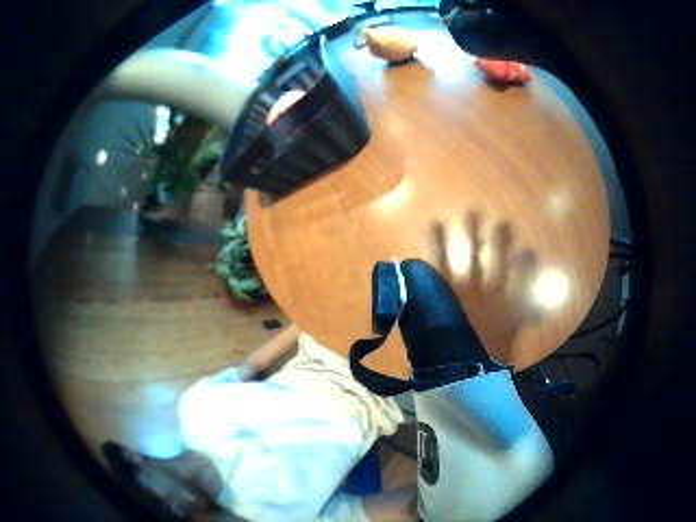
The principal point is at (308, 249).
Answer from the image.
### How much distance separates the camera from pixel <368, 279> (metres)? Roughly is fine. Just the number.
0.22

